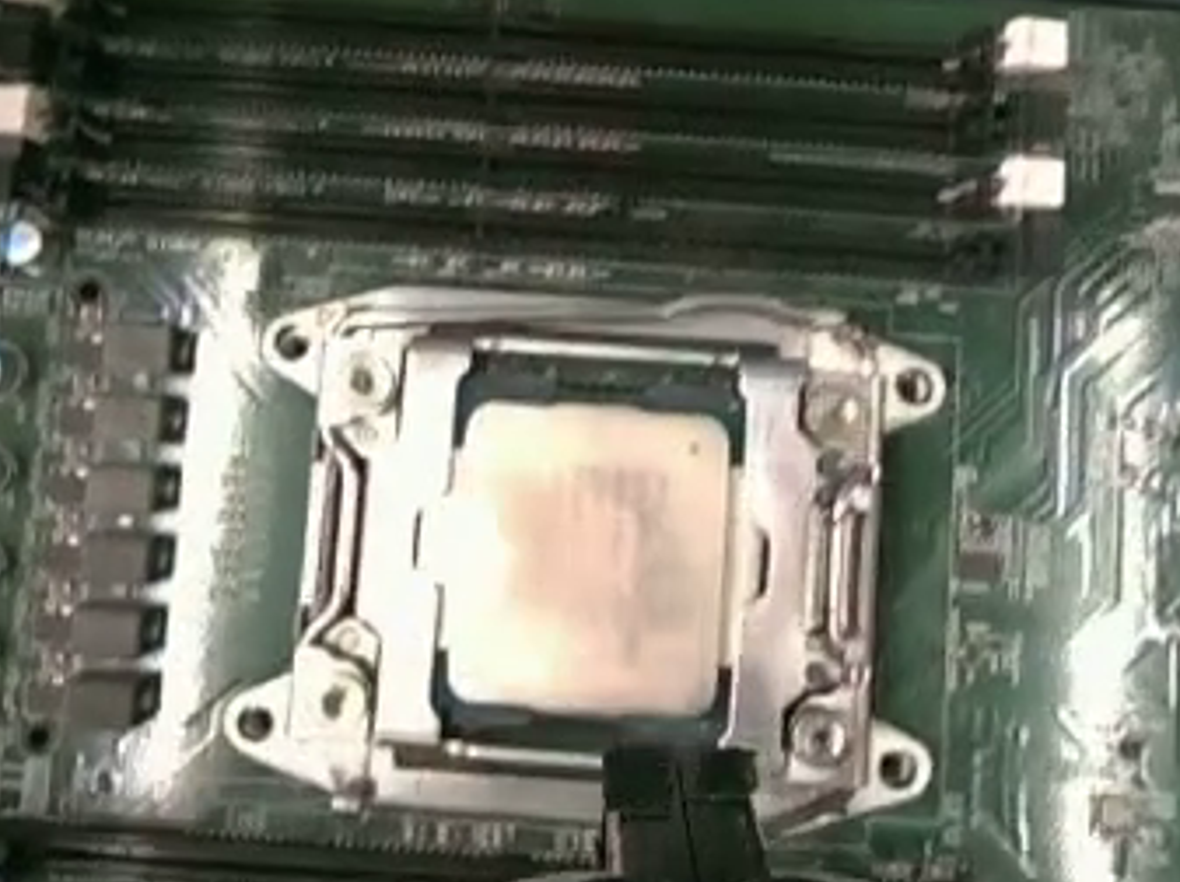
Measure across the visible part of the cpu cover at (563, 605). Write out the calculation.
Actual span ≈ 7.5 cm
Edges: (553, 813), (578, 299)
Span in the image = √((578 - 553)² + (813 - 299)²) = 515 px
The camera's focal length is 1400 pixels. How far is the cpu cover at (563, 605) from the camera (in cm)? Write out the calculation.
Depth = focal length × actual span / span in the image = 1400 × 7.5 / 515 = 20.4 cm
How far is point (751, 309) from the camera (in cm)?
20.9
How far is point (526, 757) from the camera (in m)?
0.196
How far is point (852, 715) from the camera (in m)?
0.198
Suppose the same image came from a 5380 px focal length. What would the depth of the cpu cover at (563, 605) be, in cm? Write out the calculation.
Depth = focal length × actual span / span in the image = 5380 × 7.5 / 515 = 78.3 cm
